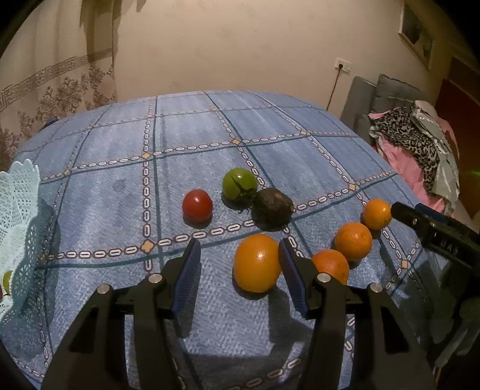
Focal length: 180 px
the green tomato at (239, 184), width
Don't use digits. three centimetres
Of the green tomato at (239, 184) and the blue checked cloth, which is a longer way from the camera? the blue checked cloth
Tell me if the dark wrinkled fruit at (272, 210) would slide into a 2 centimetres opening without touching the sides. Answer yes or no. no
